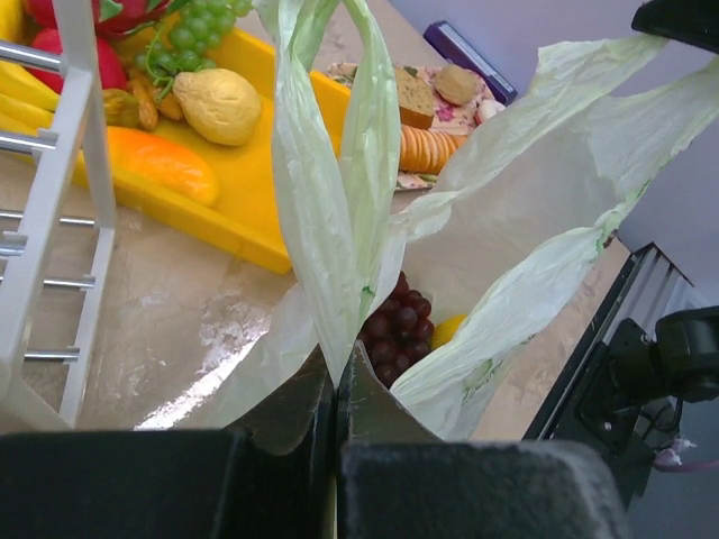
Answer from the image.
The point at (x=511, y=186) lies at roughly 33.0 cm from the camera.
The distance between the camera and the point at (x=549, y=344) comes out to 54.8 cm.
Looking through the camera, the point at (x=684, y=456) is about 54.1 cm away.
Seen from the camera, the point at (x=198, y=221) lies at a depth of 38.8 cm.
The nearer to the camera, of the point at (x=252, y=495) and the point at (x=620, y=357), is the point at (x=252, y=495).
